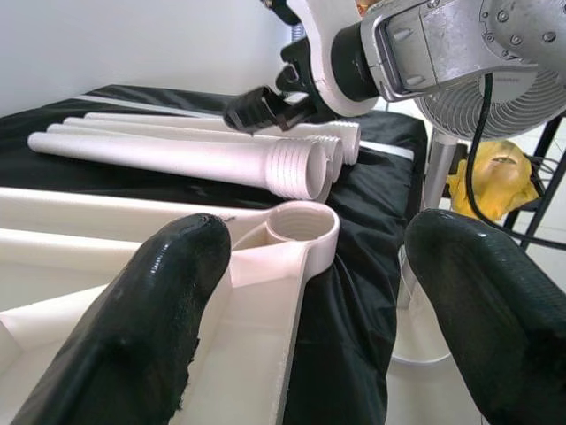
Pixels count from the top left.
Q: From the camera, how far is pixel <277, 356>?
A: approx. 176 mm
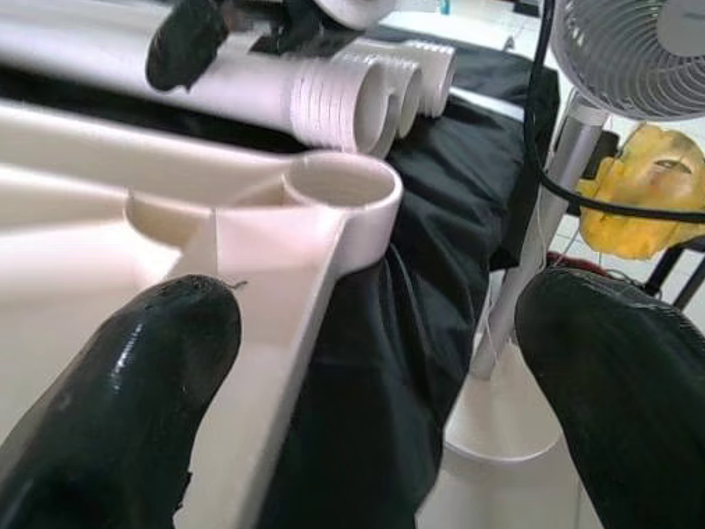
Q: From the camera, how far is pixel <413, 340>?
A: approx. 226 mm
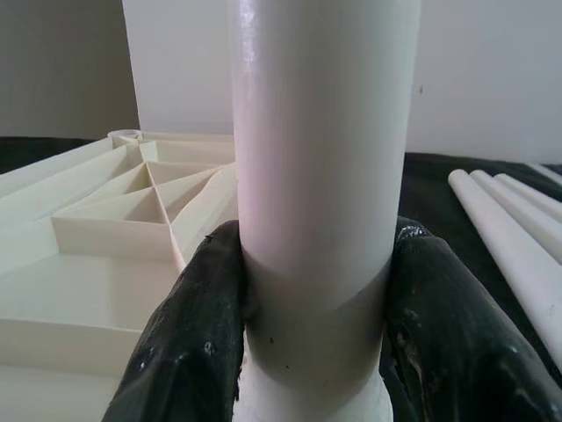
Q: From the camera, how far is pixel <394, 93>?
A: approx. 62 mm
